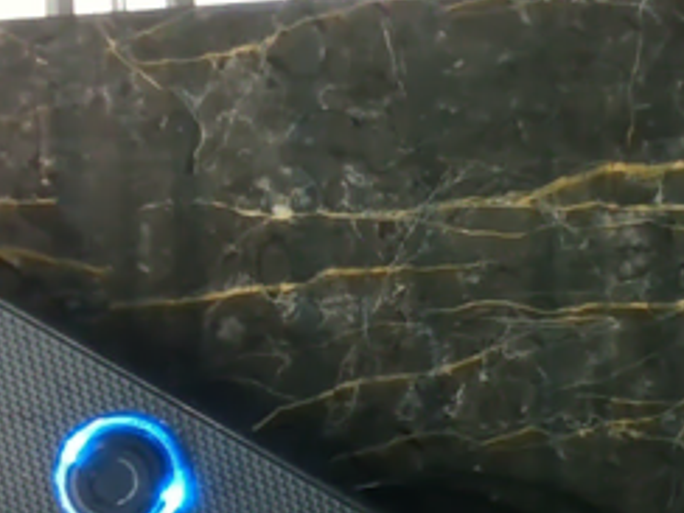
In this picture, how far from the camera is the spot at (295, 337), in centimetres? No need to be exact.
42 cm

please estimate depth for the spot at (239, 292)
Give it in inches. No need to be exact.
17 in

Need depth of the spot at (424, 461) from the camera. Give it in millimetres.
415 mm

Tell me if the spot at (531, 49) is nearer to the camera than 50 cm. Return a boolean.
true

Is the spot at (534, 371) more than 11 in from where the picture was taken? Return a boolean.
true

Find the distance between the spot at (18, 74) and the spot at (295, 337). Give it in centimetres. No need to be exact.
13 cm

